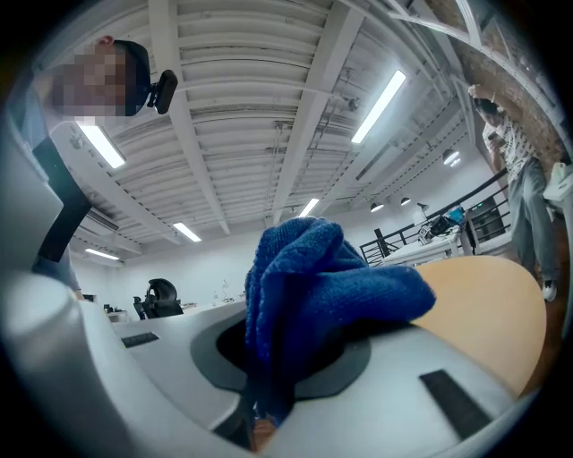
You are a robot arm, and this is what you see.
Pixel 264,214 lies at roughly 4.1 m from the camera.
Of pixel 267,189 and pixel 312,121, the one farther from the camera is pixel 267,189.
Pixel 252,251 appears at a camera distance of 3.8 m.
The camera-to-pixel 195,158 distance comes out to 1.5 m.
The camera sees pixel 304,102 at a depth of 1.3 m.
